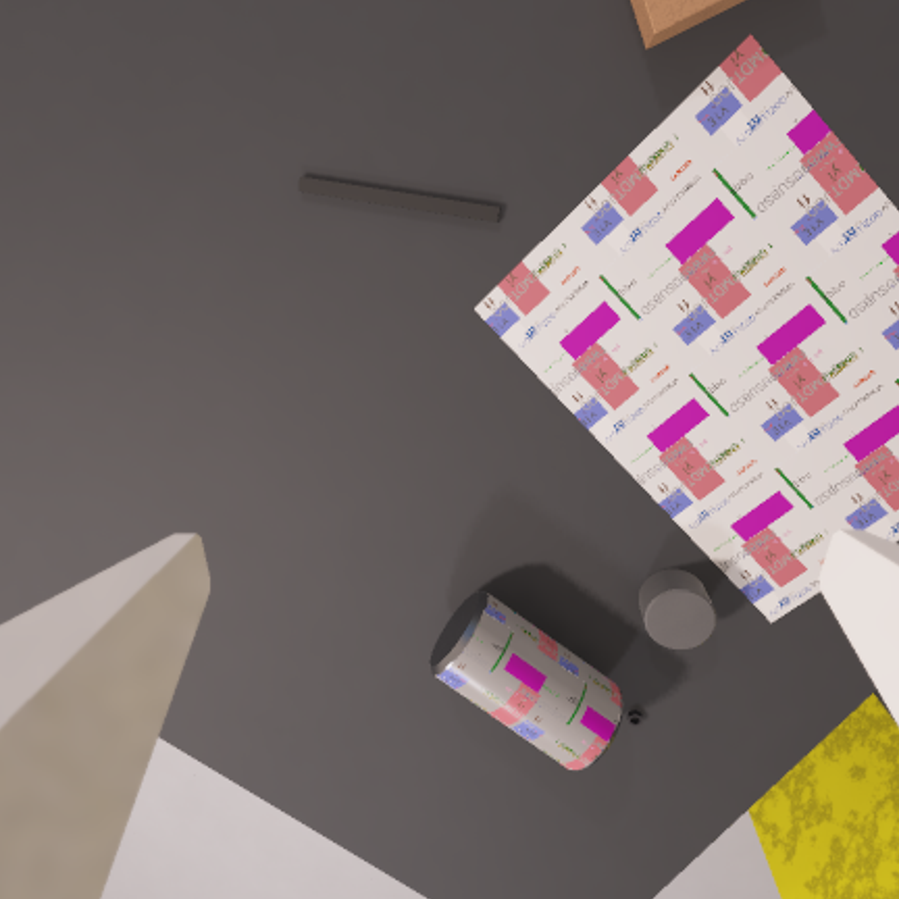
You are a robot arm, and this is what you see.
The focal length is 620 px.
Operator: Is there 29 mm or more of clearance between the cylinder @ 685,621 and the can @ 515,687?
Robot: Yes
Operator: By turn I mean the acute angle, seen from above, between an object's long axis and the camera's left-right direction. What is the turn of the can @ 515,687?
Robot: 35 deg
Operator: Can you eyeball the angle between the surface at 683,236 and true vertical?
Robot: 90 deg
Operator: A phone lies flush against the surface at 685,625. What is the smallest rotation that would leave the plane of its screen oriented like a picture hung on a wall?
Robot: 90 deg
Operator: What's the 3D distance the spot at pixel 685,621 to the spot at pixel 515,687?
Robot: 120 mm
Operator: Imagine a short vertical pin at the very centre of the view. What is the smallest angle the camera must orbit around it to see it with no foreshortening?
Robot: 71 deg
